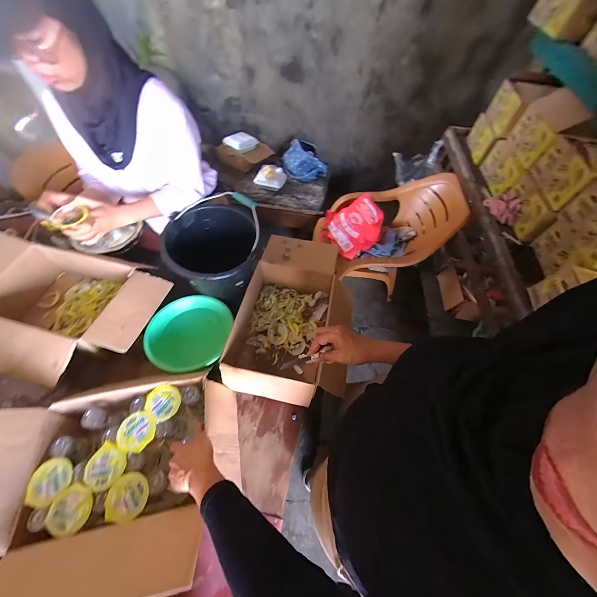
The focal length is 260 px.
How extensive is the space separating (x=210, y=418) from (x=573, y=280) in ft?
3.251

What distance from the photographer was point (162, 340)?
750 millimetres

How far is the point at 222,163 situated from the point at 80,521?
6.553 feet

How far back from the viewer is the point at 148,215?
705 millimetres

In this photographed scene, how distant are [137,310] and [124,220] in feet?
0.779

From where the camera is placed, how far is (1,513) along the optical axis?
0.462 metres

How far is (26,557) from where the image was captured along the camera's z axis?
1.454 feet

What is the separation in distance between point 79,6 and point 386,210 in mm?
1425

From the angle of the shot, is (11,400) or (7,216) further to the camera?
(7,216)

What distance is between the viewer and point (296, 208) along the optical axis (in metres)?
1.675

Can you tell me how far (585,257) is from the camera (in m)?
0.755

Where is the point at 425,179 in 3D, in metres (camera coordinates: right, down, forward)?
(0.707, -0.661, 1.437)

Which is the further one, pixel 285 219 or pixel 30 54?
pixel 285 219

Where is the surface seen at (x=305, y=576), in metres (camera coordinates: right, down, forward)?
(0.008, 0.331, 0.309)

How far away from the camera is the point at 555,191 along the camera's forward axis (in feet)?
2.875

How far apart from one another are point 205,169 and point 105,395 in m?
0.691

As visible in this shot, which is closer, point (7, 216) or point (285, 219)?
point (7, 216)

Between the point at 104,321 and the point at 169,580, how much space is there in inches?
23.19

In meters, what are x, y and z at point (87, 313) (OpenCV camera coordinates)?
(-0.631, 0.043, 0.775)

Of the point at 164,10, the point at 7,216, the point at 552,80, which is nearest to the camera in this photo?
the point at 7,216

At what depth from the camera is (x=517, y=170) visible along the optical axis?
42.11 inches

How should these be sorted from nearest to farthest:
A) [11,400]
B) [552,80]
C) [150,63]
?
[11,400]
[552,80]
[150,63]

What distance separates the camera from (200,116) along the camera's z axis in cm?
179.5
